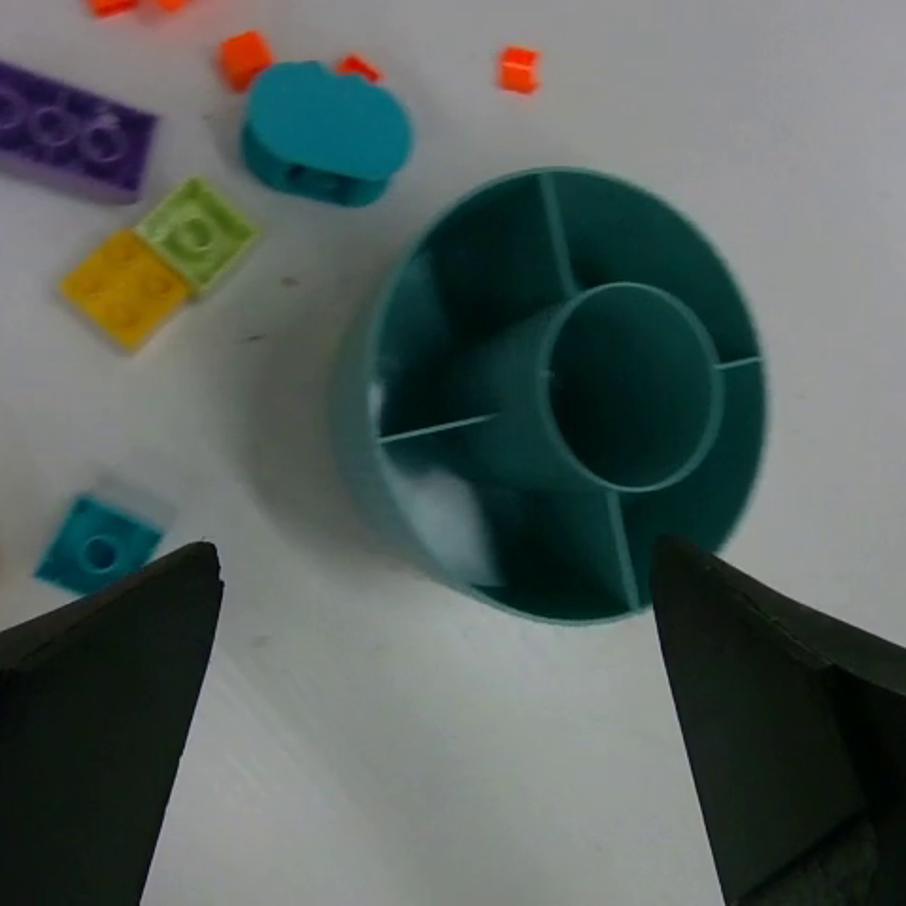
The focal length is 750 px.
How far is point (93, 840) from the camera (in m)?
0.097
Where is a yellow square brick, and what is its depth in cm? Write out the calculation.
Location: (123, 284)
Edges: (89, 255), (161, 324)
Apparent size = sqrt((161 - 89)**2 + (324 - 255)**2) = 100 px
Physical size ~ 3.4 cm
Distance from the camera = focal length * physical size / apparent size = 750 * 3.4 / 100 = 25.5 cm
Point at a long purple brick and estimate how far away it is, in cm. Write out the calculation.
Location: (65, 136)
Edges: (29, 179), (62, 84)
Apparent size = sqrt((62 - 29)**2 + (179 - 84)**2) = 101 px
Physical size ~ 3.4 cm
Distance from the camera = focal length * physical size / apparent size = 750 * 3.4 / 101 = 25.2 cm
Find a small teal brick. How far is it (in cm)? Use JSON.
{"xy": [102, 546], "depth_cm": 26.1}
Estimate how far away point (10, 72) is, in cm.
24.8
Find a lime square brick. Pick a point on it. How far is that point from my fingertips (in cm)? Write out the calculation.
Where the fingertips would meet: pixel (434, 555), depth ~ 14.9 cm
Lime square brick: pixel (199, 234), depth ~ 27.2 cm
Ahead = object depth - fingertip depth = 27.2 - 14.9 = 12.3 cm
Right of the fingertips ~ -9.1 cm
Down from the fingertips ~ -10.1 cm
Straight-line distance = sqrt(ahead**2 + right**2 + down**2) = sqrt(12.3**2 + (-9.1)**2 + (-10.1)**2) = 18.3 cm
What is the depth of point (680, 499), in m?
0.284
